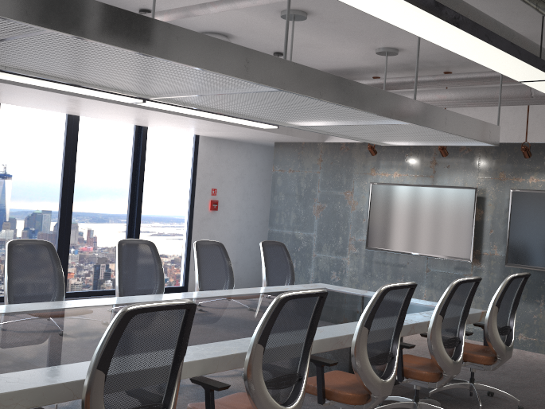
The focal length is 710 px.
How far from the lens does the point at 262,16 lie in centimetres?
672

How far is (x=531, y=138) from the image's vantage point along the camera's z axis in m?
8.64

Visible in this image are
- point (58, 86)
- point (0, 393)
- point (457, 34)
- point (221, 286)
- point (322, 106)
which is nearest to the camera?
point (0, 393)

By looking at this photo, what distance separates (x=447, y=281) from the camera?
9306 millimetres

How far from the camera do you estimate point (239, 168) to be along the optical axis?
39.6 ft

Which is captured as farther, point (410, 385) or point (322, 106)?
point (410, 385)

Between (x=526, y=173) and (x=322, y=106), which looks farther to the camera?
(x=526, y=173)

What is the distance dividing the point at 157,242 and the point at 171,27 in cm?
741

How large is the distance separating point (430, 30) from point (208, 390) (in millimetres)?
2100

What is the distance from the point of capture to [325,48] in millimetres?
7934

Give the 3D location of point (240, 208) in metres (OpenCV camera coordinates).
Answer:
(-0.55, 0.06, 12.14)

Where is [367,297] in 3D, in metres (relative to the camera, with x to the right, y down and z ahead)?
(0.89, 0.88, 6.67)

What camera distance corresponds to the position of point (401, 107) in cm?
547

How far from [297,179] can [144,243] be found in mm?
4973

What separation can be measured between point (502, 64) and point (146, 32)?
1956 millimetres

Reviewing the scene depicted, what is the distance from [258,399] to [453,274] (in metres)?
6.21

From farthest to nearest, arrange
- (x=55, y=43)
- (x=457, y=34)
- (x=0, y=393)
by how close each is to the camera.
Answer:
(x=55, y=43)
(x=457, y=34)
(x=0, y=393)

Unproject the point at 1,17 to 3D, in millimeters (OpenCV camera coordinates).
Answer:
(-1156, -795, 3004)

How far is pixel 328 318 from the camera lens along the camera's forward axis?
17.4 feet

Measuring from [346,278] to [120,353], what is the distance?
7.65 meters

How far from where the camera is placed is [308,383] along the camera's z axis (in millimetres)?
4491

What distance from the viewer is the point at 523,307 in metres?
8.62

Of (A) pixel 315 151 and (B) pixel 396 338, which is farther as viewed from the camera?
(A) pixel 315 151
